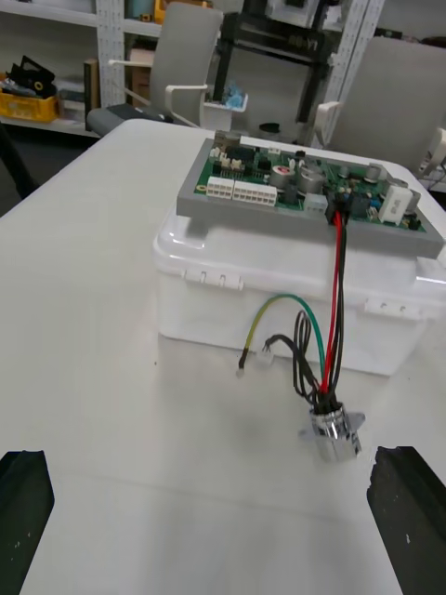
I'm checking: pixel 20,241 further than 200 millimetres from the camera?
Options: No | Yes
Yes
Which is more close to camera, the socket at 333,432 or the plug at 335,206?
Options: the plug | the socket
the socket
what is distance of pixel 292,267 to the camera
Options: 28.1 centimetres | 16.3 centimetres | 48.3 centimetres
28.1 centimetres
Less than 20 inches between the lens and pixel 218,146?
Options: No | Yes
Yes
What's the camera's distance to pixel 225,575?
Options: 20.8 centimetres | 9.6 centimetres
20.8 centimetres
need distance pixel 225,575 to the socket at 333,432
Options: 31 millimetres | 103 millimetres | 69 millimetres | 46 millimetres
103 millimetres
